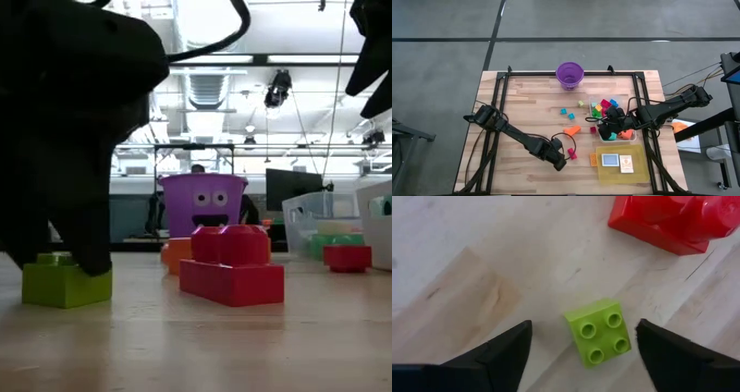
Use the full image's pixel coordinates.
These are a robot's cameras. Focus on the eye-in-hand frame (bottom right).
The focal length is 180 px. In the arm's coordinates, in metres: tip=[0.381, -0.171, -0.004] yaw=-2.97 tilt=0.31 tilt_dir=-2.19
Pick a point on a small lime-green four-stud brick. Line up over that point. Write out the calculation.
Small lime-green four-stud brick: at (599, 331)
Going straight down, the gripper lands at: (583, 326)
Gap right in the image ~ 0.005 m
Gap up in the image ~ 0.000 m
Image right, in the arm's axes = (cos(yaw), sin(yaw)) = (cos(-2.97), sin(-2.97)) = (-0.985, -0.171)
Image up, in the arm's axes = (-sin(yaw), cos(yaw)) = (0.171, -0.985)
Move = gap right * image right + gap up * image up = 0.005 * (-0.985, -0.171) + 0.000 * (0.171, -0.985) = (-0.005, -0.001) m
Target = tip + move = (0.381, -0.171) + (-0.005, -0.001) = (0.376, -0.172) m
Length of the move = sqrt((-0.005)**2 + (-0.001)**2) = 0.005 m
Lined up to begin with (within 0.02 m)? 0.005 < 0.02, so yes
